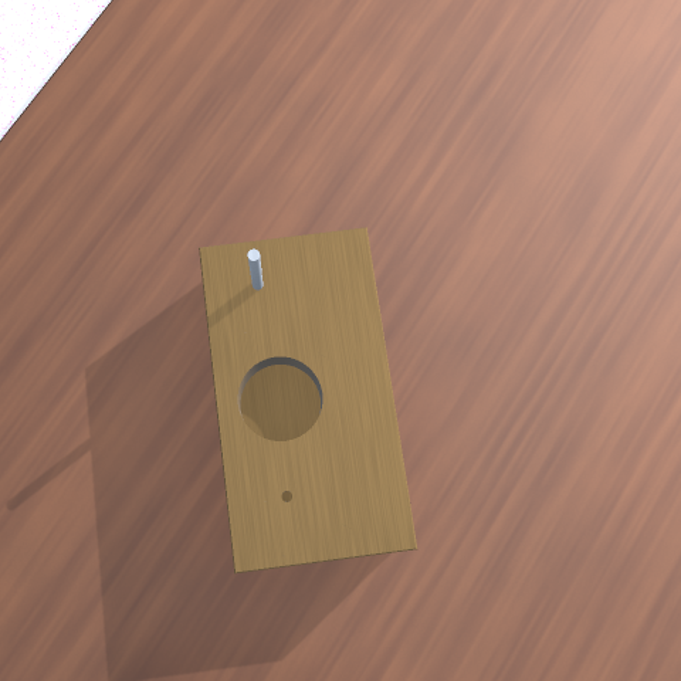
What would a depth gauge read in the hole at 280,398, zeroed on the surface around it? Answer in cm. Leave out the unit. 1.7
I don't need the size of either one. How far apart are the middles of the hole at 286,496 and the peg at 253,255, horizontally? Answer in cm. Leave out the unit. 8.1
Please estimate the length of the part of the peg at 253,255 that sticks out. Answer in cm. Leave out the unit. 3.7
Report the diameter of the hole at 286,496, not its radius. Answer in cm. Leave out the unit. 0.4
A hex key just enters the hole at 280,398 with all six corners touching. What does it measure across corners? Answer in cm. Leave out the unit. 3.2
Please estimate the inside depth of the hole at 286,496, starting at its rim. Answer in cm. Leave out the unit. 0.7
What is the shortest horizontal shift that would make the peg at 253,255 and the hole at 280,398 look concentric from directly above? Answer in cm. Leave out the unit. 4.5
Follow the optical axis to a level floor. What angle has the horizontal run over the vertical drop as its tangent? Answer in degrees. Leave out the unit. 12
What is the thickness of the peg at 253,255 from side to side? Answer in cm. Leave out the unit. 0.4
